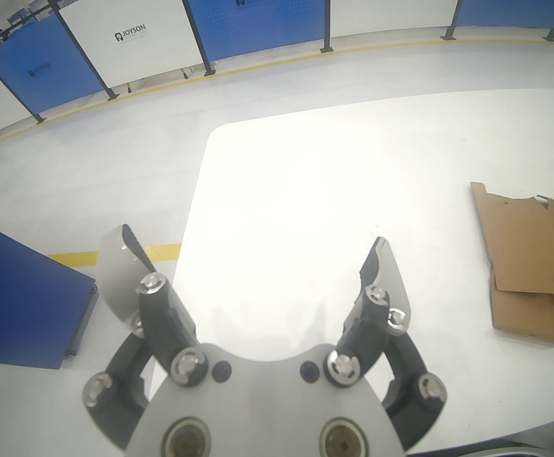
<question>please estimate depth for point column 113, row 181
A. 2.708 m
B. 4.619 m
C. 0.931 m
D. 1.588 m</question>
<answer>D.</answer>
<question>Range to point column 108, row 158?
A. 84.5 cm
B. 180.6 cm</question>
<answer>B.</answer>
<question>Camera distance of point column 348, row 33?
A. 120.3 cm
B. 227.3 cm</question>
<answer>B.</answer>
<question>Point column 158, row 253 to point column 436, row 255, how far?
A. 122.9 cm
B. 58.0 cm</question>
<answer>A.</answer>
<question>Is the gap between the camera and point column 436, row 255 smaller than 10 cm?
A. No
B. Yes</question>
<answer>A.</answer>
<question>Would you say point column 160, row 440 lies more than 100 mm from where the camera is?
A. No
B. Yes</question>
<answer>A.</answer>
